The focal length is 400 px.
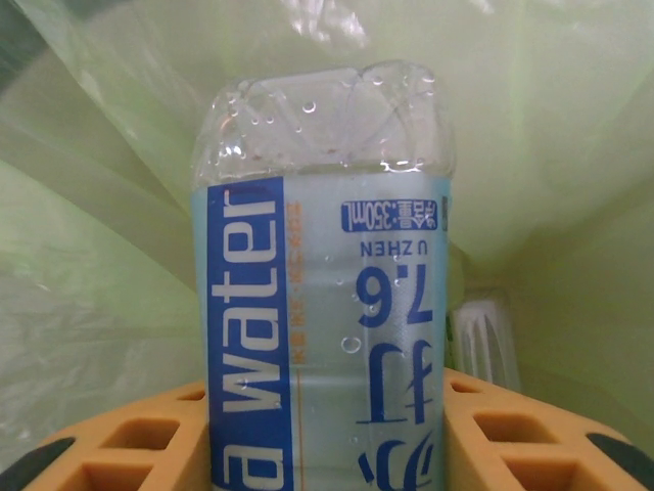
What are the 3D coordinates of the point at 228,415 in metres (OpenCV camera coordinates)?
(-0.016, 0.029, 0.066)

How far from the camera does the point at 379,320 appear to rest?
6.8 cm

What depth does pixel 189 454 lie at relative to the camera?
6.1cm

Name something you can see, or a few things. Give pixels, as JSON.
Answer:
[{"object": "clear blue-labelled water bottle", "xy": [321, 298]}, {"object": "light green bag liner", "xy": [101, 257]}]

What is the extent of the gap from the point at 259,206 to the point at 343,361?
0.03m

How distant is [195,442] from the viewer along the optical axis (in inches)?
2.52

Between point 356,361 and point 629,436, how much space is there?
0.21 m

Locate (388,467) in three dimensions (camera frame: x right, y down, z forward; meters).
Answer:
(0.011, 0.036, 0.064)

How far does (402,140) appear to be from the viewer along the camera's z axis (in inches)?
2.83

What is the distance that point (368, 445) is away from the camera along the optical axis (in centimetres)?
6.5

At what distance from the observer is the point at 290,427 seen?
0.07 metres

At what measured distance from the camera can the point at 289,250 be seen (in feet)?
0.23

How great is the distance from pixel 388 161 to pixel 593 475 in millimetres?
55

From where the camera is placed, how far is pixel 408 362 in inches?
2.63
